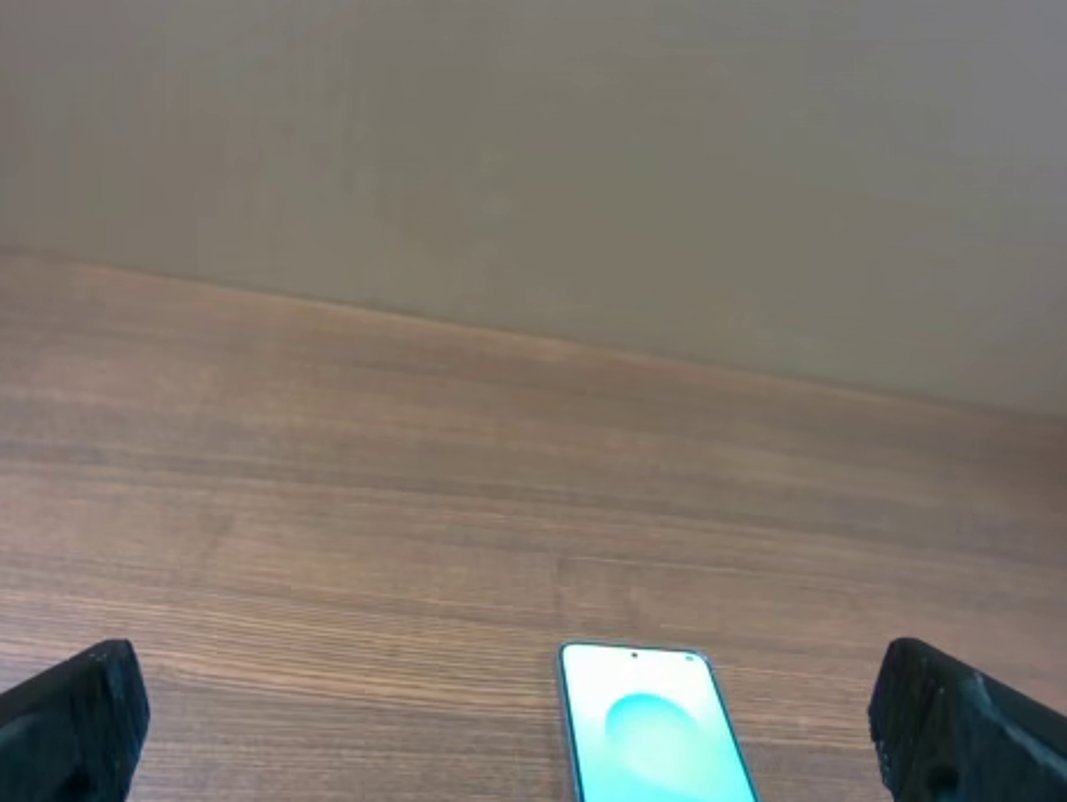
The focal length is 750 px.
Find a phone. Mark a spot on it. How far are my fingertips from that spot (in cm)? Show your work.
Where the fingertips would meet: pixel (508, 678), depth ~ 9.5 cm
Phone: pixel (654, 745), depth ~ 29.1 cm
Forward = object depth - fingertip depth = 29.1 - 9.5 = 19.6 cm
Right of the fingertips ~ 5.5 cm
Down from the fingertips ~ 9.6 cm
Total distance = sqrt(forward**2 + right**2 + down**2) = sqrt(19.6**2 + 5.5**2 + 9.6**2) = 22.5 cm
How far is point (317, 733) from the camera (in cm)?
27.4
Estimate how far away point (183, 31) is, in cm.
51.0
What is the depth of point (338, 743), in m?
0.273
